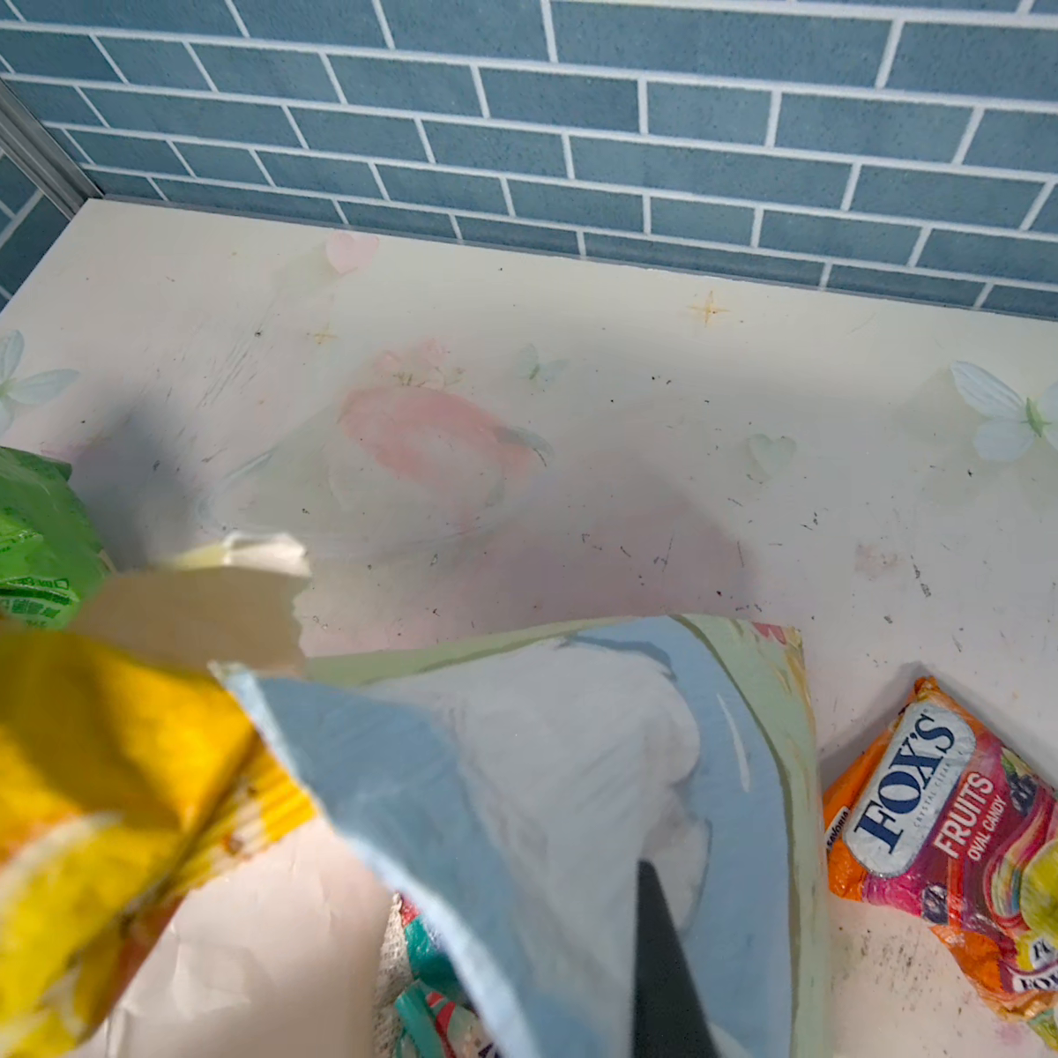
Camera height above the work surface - 38.5 centimeters
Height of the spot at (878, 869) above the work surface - 4.8 centimeters
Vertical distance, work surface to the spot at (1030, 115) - 12.8 centimeters
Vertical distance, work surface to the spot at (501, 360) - 0.0 centimeters
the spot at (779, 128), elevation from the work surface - 10.6 centimeters
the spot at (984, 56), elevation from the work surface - 15.7 centimeters
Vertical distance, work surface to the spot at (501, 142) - 7.6 centimeters
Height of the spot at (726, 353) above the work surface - 0.0 centimeters
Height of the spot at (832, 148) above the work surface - 9.6 centimeters
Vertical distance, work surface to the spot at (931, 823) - 5.0 centimeters
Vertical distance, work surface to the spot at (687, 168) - 7.1 centimeters
